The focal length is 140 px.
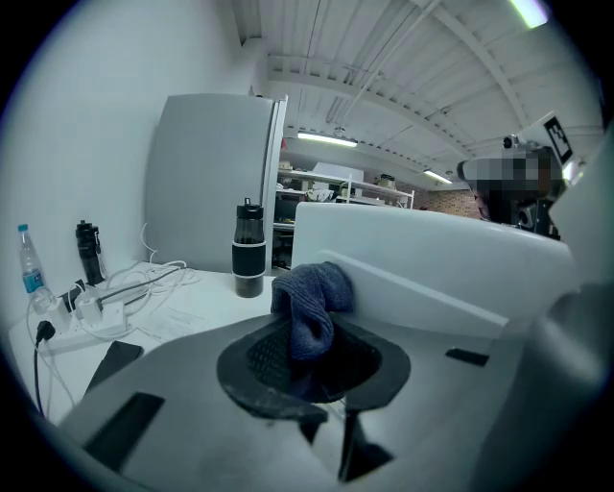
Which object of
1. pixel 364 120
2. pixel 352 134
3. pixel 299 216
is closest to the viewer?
pixel 299 216

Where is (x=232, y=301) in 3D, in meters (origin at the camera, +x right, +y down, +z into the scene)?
(-0.209, 0.165, 0.357)

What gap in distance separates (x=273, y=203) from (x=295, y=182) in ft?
10.899

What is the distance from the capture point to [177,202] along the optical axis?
446 millimetres

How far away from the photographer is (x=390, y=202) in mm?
3983

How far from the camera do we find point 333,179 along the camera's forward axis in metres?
3.131

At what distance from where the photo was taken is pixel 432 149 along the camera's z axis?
241.1 centimetres

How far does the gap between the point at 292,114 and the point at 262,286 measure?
324.7 cm

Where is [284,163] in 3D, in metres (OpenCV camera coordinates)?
(-0.507, -1.637, 2.835)

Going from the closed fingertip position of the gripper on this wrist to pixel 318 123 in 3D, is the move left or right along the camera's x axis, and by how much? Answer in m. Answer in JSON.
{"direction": "right", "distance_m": 0.192}

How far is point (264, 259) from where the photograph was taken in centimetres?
39.9

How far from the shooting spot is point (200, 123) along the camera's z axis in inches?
15.81

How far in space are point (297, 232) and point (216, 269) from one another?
54.6 centimetres

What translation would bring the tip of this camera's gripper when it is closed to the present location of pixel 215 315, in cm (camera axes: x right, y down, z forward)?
(-22.9, 12.4, 17.9)

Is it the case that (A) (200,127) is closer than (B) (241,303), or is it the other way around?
(B) (241,303)

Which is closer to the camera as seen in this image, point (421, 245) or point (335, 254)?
point (421, 245)

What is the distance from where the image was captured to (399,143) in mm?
2684

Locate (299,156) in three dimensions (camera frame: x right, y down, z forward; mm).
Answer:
(-223, -2192, 3422)

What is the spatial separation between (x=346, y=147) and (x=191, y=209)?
12.921 feet

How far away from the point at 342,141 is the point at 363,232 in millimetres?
3068

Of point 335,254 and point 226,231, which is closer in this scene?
point 335,254

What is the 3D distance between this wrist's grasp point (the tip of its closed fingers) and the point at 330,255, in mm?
46

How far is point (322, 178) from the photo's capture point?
316.0 centimetres

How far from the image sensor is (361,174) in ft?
12.206

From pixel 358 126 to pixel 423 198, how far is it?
381.8 cm

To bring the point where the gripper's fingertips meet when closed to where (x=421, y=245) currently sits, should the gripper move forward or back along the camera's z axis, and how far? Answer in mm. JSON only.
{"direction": "back", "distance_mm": 39}

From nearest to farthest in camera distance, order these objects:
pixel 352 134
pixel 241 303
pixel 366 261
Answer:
pixel 366 261
pixel 241 303
pixel 352 134
